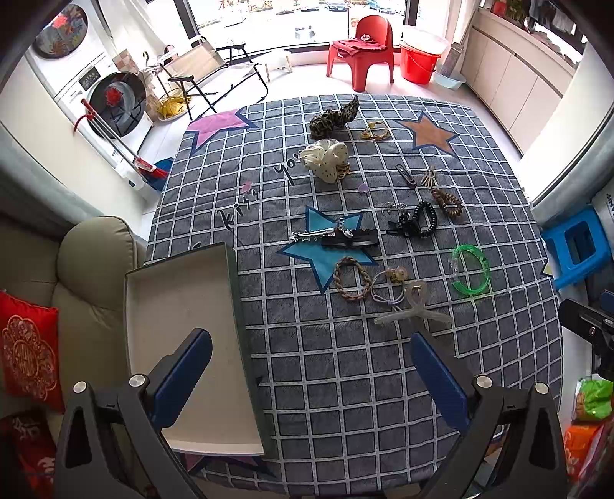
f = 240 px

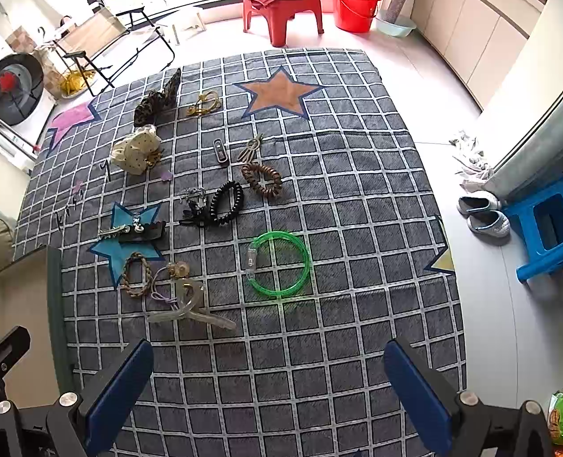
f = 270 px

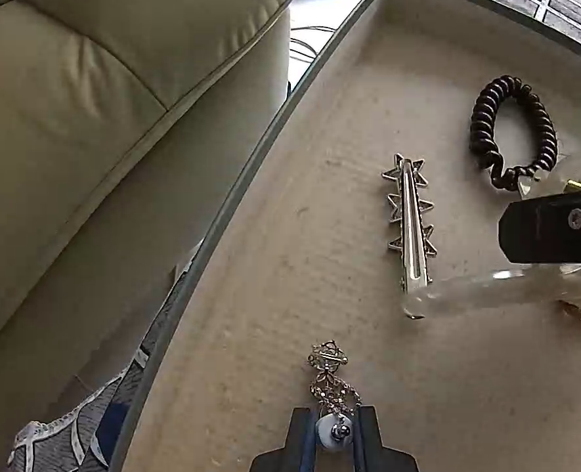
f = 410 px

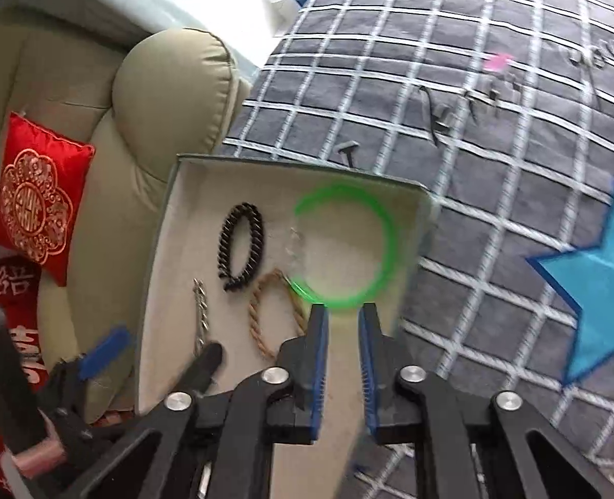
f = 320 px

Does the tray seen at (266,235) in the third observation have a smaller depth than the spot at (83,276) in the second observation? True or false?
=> True
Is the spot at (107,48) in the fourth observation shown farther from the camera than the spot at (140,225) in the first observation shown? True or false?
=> False
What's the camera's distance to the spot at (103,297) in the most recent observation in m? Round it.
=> 0.56 metres
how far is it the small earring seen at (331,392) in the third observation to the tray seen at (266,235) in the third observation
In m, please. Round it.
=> 0.06 metres
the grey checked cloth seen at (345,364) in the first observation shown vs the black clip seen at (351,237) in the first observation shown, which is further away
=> The black clip
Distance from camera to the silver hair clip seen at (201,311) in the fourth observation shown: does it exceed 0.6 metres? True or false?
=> False
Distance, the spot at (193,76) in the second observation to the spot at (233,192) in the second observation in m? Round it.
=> 0.31 metres
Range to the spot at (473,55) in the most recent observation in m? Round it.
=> 0.17 metres
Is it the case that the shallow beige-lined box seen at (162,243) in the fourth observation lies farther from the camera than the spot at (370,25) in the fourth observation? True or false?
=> True
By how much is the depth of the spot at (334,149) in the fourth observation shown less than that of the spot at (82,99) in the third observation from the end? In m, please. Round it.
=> 1.15 metres
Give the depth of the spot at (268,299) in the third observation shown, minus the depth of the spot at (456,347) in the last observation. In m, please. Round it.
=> -0.03 metres
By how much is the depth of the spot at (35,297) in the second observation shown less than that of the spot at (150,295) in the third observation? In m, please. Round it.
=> 0.28 metres
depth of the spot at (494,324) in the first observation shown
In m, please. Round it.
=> 0.27 metres
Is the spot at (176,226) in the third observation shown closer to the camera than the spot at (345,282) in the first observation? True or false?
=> False
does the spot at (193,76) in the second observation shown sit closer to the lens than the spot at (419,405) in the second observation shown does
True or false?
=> False
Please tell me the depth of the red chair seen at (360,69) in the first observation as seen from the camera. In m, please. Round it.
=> 1.15 metres
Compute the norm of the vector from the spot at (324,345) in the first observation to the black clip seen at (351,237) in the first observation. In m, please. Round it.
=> 0.15 metres
